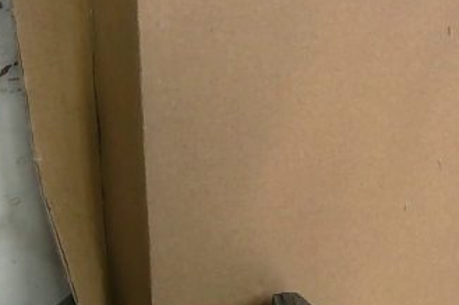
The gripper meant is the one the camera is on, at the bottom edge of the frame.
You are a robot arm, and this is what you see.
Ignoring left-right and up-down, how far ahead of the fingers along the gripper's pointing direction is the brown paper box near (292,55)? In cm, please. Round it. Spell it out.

Five centimetres.

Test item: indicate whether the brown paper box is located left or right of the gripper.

Right.

